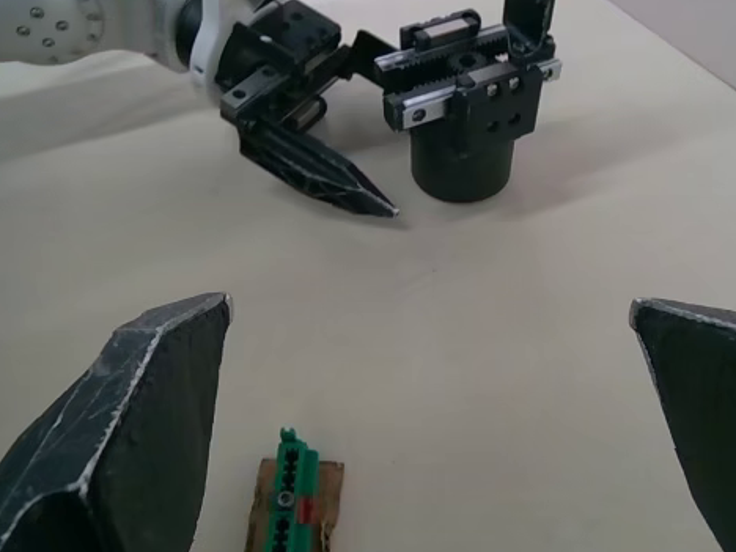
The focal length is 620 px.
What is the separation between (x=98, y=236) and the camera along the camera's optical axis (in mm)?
275

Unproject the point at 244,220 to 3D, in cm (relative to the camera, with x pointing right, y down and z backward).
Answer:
(-5.4, -2.5, -27.5)

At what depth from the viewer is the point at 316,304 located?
0.245 m

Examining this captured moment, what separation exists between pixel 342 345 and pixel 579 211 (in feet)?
0.401

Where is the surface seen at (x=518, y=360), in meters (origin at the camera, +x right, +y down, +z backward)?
(0.055, 0.031, -0.225)

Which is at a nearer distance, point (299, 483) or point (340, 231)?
point (299, 483)

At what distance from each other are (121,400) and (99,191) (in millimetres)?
253

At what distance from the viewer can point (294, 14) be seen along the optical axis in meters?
0.283

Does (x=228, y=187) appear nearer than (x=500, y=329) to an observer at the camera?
No

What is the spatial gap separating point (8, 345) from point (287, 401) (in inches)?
4.45

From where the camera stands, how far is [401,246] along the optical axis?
26.2cm

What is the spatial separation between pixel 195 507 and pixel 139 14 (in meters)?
0.264

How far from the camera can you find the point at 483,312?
0.239m

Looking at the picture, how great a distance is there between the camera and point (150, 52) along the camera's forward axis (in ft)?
0.995

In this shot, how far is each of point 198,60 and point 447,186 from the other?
0.124 metres

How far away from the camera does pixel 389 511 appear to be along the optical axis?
0.640 ft

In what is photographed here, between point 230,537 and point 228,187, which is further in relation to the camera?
point 228,187

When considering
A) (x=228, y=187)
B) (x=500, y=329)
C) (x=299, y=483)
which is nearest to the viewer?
(x=299, y=483)

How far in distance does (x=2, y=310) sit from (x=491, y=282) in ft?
0.643

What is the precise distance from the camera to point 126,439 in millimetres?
66

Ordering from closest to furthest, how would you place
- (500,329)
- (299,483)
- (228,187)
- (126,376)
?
(126,376) < (299,483) < (500,329) < (228,187)

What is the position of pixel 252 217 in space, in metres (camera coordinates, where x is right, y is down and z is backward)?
(-0.051, -0.026, -0.276)

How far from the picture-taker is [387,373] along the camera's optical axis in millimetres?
225
